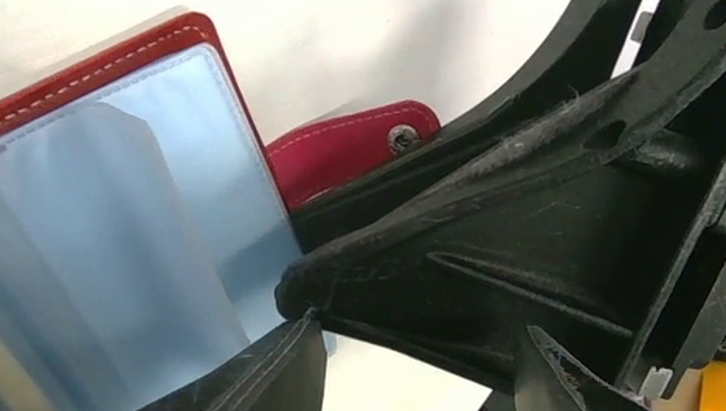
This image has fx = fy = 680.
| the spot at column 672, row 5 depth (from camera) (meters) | 0.18 |
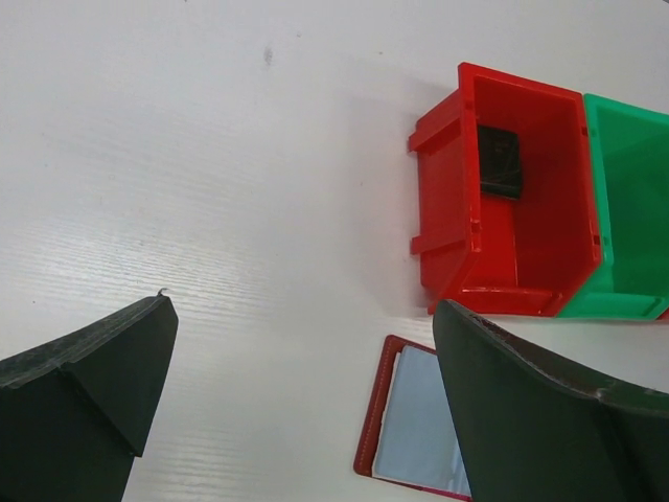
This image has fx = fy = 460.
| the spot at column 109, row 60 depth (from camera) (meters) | 0.31 |
